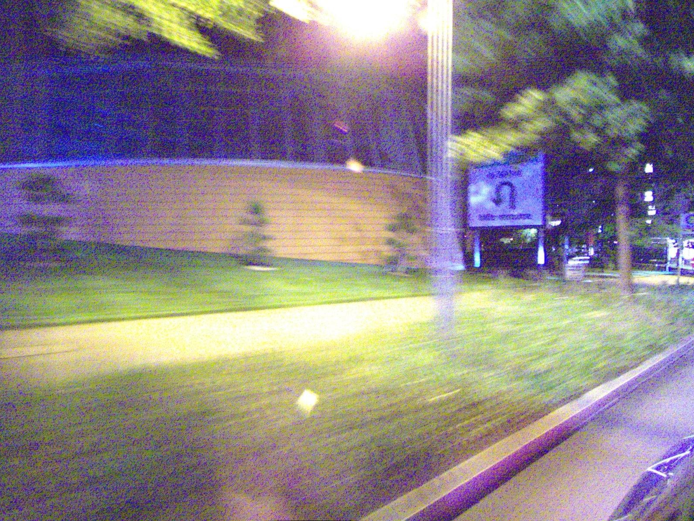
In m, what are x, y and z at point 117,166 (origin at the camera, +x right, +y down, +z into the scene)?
(-9.31, -3.67, 16.81)

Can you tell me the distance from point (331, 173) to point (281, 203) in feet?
9.24

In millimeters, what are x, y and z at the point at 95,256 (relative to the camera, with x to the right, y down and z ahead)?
(-7495, -109, 12295)

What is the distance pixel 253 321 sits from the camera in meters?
7.51

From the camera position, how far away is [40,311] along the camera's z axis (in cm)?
690

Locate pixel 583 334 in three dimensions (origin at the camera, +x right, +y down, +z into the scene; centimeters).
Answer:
(358, 107, 684)

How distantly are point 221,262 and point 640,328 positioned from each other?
35.5 feet

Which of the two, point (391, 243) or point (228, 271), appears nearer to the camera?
point (228, 271)

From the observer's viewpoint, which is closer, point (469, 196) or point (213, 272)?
point (213, 272)

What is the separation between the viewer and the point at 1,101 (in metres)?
2.18

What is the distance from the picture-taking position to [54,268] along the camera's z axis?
1002 centimetres

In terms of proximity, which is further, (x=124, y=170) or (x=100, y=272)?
(x=124, y=170)

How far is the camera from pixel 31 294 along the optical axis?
7772mm

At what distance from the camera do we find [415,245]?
21.1m

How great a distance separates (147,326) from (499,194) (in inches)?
777

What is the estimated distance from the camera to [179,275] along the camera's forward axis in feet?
35.9

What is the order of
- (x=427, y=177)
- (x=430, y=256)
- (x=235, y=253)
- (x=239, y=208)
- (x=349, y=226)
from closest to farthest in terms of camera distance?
1. (x=235, y=253)
2. (x=239, y=208)
3. (x=349, y=226)
4. (x=430, y=256)
5. (x=427, y=177)

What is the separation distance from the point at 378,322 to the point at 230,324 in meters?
2.53

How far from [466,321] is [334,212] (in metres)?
12.9

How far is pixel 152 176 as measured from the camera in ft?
55.3

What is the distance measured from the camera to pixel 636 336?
6972 mm

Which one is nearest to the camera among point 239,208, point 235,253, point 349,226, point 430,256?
point 235,253

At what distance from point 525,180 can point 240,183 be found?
45.3ft
